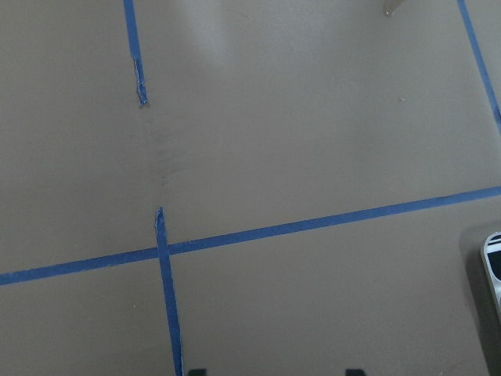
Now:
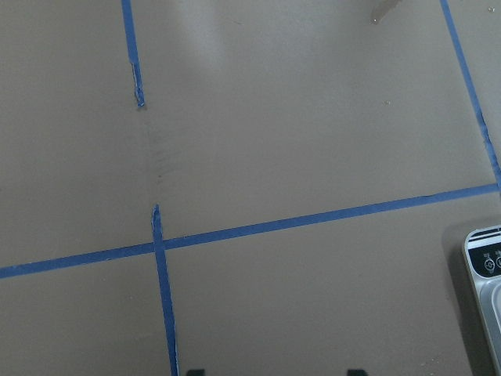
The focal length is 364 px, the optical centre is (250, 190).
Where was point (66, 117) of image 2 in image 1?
[64, 115]
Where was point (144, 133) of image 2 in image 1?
[147, 132]
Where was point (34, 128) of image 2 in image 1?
[30, 128]
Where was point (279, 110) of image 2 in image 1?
[288, 107]
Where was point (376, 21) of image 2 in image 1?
[388, 14]
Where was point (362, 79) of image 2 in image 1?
[374, 74]
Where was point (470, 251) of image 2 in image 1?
[489, 255]
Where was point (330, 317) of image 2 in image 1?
[344, 325]
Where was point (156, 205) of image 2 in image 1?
[160, 208]
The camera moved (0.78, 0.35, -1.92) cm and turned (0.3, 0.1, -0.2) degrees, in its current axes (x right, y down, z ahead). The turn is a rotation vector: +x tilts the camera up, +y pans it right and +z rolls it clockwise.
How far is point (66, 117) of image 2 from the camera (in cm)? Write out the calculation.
In image 1: (64, 115)
Lens distortion: small
Corrected for the turn = (64, 115) rotated by (-0.3, -0.1, 0.2) degrees = (64, 116)
Shift in x = 64 - 66 = -2 px, too small to triangulate
Depth: about 38.0 cm
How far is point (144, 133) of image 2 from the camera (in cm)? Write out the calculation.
In image 1: (147, 132)
Lens distortion: small
Corrected for the turn = (147, 132) rotated by (-0.3, -0.1, 0.2) degrees = (147, 134)
Shift in x = 147 - 144 = 3 px, too small to triangulate
Depth: about 38.8 cm
